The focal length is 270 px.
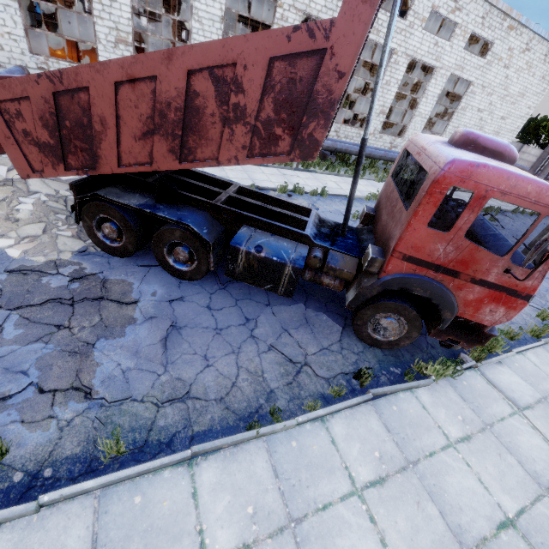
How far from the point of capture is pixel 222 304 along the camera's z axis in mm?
5742

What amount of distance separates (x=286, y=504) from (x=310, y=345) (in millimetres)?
2556

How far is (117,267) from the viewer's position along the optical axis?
5805 millimetres

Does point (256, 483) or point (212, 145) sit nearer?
point (256, 483)

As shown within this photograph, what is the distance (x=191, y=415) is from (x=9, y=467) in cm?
196

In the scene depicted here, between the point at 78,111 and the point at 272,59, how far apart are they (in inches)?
124

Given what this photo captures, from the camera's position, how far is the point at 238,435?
3.70m

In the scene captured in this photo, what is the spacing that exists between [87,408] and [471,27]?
1204 inches

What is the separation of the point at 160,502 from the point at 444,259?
16.3 feet

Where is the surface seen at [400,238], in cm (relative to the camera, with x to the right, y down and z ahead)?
(197, -57, 429)

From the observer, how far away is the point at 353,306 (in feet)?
16.7

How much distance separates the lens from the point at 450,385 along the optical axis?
548cm

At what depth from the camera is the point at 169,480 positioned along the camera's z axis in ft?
10.7

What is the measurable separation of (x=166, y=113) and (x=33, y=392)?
4.23 meters

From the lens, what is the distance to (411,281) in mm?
4547

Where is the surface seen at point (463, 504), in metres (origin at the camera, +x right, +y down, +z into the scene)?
(2.63, 3.21, 3.82)

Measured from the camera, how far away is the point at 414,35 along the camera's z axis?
18.9 m

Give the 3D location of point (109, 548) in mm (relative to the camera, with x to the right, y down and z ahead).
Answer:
(-1647, 2734, 2738)

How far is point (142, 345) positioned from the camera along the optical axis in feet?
14.8

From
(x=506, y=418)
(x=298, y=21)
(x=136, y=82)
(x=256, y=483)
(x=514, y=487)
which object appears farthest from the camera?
(x=298, y=21)

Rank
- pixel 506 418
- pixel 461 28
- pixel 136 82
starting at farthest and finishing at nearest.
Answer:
pixel 461 28, pixel 506 418, pixel 136 82

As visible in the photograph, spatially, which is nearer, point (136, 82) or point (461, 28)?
point (136, 82)

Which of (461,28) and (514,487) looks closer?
(514,487)
